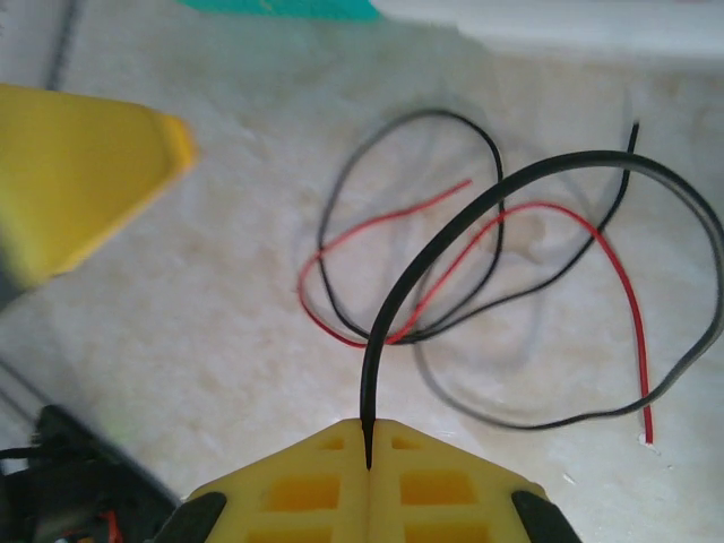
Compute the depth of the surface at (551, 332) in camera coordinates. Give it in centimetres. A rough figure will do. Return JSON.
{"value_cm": 25}
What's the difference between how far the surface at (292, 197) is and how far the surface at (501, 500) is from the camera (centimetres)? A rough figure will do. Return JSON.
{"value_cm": 27}
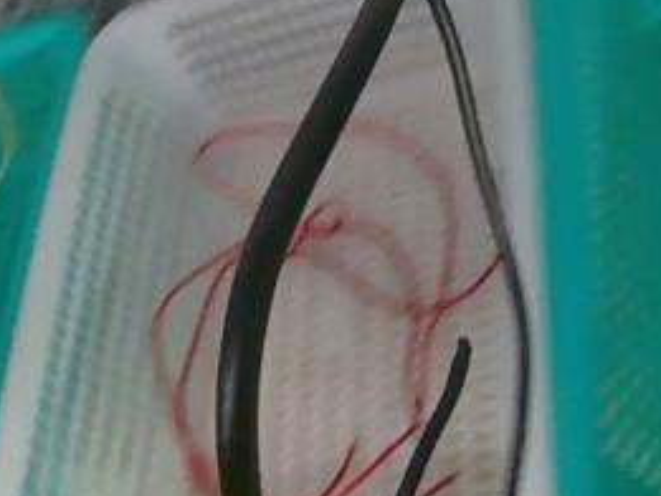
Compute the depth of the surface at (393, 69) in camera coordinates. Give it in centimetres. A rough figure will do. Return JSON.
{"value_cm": 59}
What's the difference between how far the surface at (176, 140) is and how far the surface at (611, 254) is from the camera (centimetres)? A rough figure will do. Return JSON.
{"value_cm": 20}
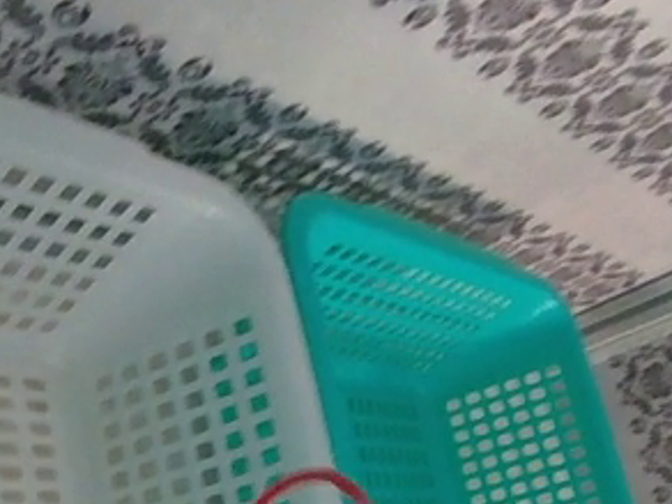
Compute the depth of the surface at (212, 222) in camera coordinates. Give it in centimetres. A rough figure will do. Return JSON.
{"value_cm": 35}
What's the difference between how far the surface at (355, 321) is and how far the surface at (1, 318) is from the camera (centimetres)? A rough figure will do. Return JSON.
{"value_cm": 14}
